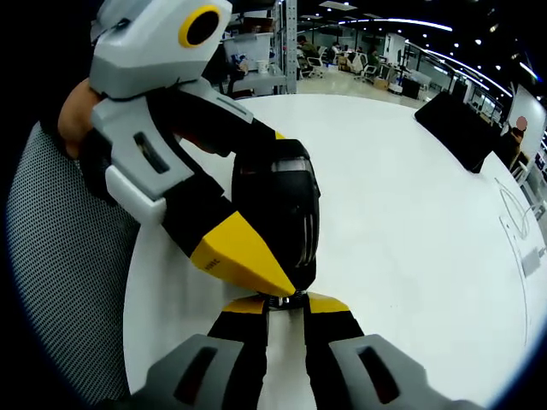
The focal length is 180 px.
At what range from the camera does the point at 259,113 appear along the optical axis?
31.7cm

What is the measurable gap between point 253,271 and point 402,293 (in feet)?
0.43

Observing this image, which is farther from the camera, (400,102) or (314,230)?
(400,102)

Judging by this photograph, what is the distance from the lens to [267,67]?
78.4 centimetres

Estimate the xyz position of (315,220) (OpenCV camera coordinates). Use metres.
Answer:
(0.016, 0.005, 0.083)

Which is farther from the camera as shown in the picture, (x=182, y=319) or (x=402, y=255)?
(x=402, y=255)

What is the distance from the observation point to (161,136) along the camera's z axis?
66 millimetres

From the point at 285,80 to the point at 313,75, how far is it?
3424 mm

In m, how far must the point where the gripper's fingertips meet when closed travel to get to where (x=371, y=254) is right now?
0.08

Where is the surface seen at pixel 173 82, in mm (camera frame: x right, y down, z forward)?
(-68, -81, 79)

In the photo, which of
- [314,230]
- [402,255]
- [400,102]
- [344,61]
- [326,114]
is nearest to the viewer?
[314,230]

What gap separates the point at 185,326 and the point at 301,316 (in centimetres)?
9.0

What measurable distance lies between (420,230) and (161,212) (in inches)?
8.44

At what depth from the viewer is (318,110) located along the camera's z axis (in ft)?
1.05

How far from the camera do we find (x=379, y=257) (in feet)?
0.45

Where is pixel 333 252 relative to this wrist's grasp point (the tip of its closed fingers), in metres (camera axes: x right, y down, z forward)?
(0.040, -0.026, 0.018)

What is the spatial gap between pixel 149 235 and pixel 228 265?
0.15 m

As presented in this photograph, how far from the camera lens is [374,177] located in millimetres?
197

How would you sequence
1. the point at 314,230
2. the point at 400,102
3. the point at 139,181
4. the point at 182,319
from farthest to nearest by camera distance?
the point at 400,102 > the point at 182,319 > the point at 314,230 > the point at 139,181

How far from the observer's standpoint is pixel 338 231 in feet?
0.51

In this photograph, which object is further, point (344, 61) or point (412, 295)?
point (344, 61)

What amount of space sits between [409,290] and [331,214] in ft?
0.34

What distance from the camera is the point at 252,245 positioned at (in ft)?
0.23

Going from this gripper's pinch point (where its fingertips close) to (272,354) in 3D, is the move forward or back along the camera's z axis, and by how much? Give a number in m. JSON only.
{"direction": "back", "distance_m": 0.030}

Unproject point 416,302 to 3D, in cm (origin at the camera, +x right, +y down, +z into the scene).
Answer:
(11.6, 8.0, 10.6)

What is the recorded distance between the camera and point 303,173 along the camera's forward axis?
84 mm

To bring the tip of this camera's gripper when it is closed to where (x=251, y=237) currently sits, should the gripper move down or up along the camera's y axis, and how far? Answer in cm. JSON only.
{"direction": "up", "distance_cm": 5.0}
